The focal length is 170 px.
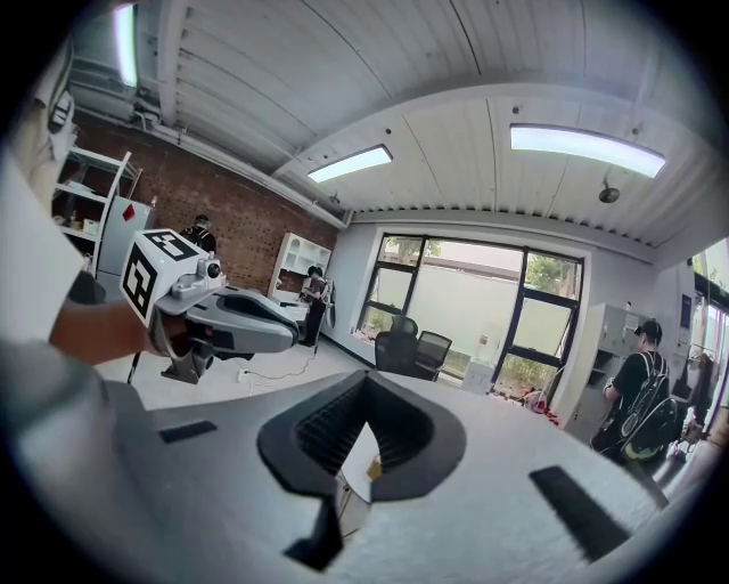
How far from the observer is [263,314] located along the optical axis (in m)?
0.172

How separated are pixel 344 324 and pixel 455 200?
9.891 ft

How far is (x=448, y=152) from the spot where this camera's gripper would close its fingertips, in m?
2.170

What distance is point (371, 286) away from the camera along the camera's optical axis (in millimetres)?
3648

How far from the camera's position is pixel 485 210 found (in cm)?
217.1

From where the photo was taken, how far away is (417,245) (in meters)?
3.264

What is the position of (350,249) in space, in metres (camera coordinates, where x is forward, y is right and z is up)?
(3.815, -0.381, 0.847)

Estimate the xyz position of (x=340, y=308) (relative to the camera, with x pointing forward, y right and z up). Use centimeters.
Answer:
(365.5, -58.4, -47.0)

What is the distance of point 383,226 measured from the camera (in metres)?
3.407

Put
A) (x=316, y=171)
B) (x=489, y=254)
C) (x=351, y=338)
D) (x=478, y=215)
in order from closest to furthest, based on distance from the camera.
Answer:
1. (x=316, y=171)
2. (x=478, y=215)
3. (x=489, y=254)
4. (x=351, y=338)

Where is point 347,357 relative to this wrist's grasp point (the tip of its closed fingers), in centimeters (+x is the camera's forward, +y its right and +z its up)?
(303.7, -36.0, -130.5)

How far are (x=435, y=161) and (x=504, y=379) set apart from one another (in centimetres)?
308.0

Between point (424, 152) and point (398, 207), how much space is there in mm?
1463

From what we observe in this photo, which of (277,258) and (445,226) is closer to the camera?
(445,226)

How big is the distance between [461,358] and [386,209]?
303.5 centimetres

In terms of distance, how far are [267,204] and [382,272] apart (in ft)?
8.582

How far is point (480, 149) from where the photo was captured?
1.245 m

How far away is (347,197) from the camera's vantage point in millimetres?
3167

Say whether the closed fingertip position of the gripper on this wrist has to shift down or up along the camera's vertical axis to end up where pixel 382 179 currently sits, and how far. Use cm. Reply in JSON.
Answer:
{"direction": "up", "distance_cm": 165.2}

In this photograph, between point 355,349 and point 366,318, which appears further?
point 366,318

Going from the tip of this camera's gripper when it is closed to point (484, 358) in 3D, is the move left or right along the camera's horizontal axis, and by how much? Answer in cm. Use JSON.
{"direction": "right", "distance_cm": 146.3}

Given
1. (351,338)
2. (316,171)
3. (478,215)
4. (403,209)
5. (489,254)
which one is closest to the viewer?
(316,171)

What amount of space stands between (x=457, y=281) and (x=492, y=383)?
5.583ft

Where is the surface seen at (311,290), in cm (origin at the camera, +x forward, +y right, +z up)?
(311.7, -103.7, -6.6)

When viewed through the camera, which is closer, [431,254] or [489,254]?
[489,254]

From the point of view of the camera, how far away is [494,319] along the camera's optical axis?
89.60 inches

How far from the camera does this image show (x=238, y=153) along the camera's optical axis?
2.000m
